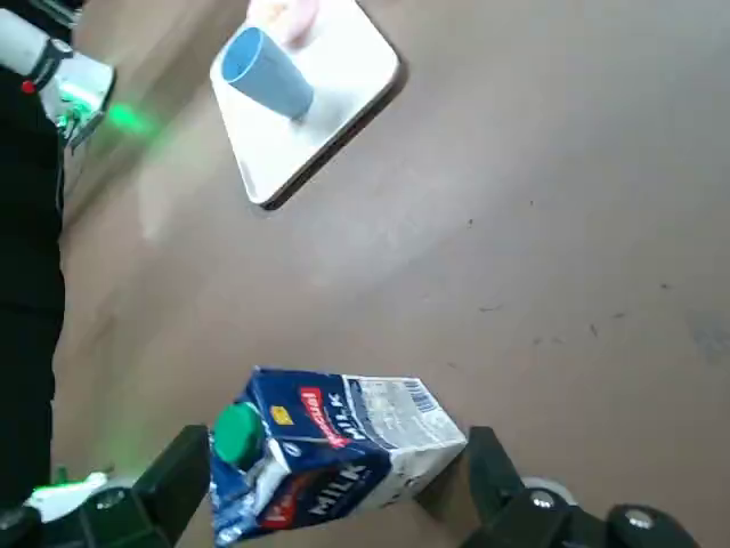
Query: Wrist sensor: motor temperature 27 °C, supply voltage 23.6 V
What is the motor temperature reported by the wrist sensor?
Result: 27 °C
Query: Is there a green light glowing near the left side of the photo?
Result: Yes, a green glow is visible near the left side.
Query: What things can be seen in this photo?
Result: Milk carton, blue cup, white tray, pink object, black gripper fingers, part of a white device with a green light, brown surface
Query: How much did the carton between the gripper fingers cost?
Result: Can't tell from the photo
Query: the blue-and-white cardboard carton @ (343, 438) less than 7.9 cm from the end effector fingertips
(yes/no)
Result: no
